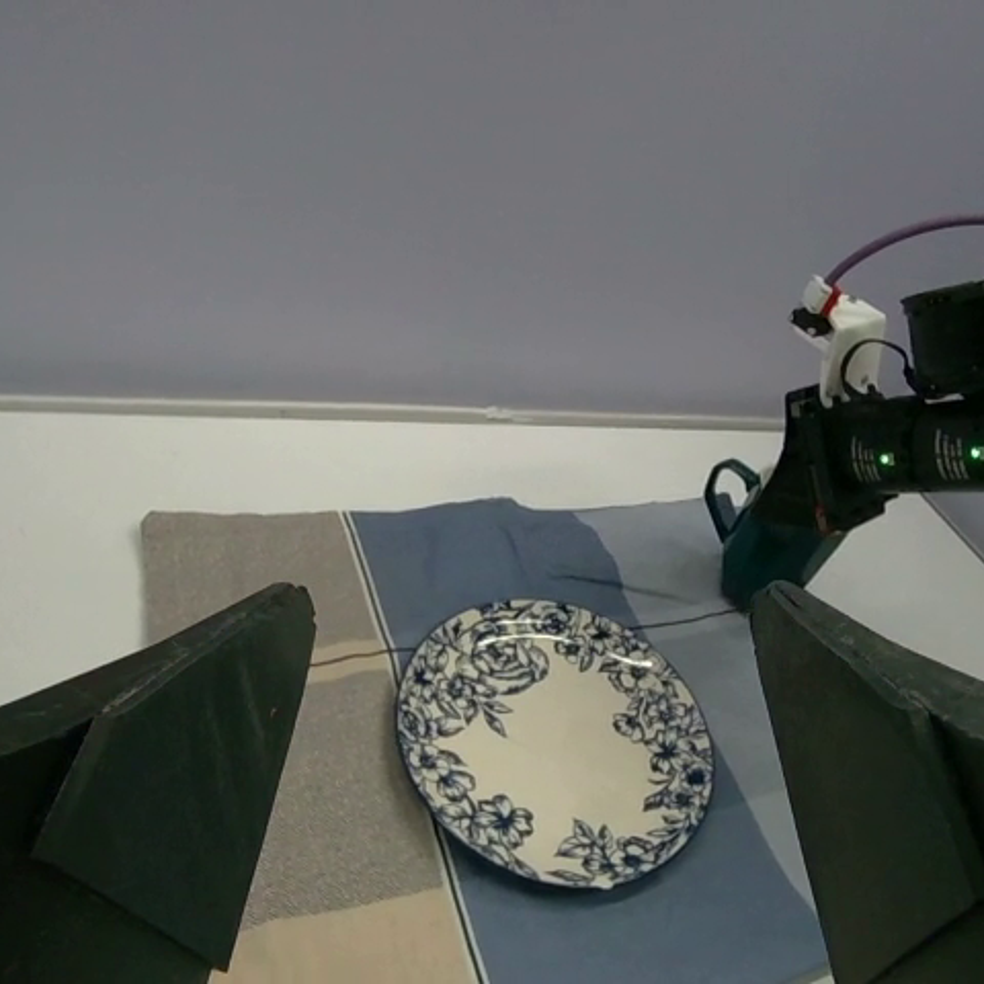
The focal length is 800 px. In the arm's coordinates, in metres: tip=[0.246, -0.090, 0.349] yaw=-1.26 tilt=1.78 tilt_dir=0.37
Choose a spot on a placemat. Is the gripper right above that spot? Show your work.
Placemat: at (363, 896)
Where the gripper would land: below the image
Offset right in the image: about -0.006 m
Offset up in the image: about 0.093 m
Image right, in the arm's axes = (cos(yaw), sin(yaw)) = (cos(-1.26), sin(-1.26)) = (0.306, -0.952)
Image up, in the arm's axes = (-sin(yaw), cos(yaw)) = (0.952, 0.306)
Move = offset right * image right + offset up * image up = -0.006 * (0.306, -0.952) + 0.093 * (0.952, 0.306) = (0.087, 0.034) m
Target = tip + move = (0.246, -0.090) + (0.087, 0.034) = (0.333, -0.056) m
Distance to move = sqrt(0.087^2 + 0.034^2) = 0.093 m
Lined up (within 0.02 m)? 0.093 >= 0.02, so no
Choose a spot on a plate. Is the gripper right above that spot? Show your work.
Plate: at (554, 743)
Where the gripper would land: below the image
Offset right in the image: about 0.098 m
Offset up in the image: about 0.207 m
Image right, in the arm's axes = (cos(yaw), sin(yaw)) = (cos(-1.26), sin(-1.26)) = (0.306, -0.952)
Image up, in the arm's axes = (-sin(yaw), cos(yaw)) = (0.952, 0.306)
Move = offset right * image right + offset up * image up = 0.098 * (0.306, -0.952) + 0.207 * (0.952, 0.306) = (0.227, -0.030) m
Target = tip + move = (0.246, -0.090) + (0.227, -0.030) = (0.473, -0.120) m
Distance to move = sqrt(0.227^2 + (-0.030)^2) = 0.229 m
Lined up (within 0.02 m)? 0.229 >= 0.02, so no
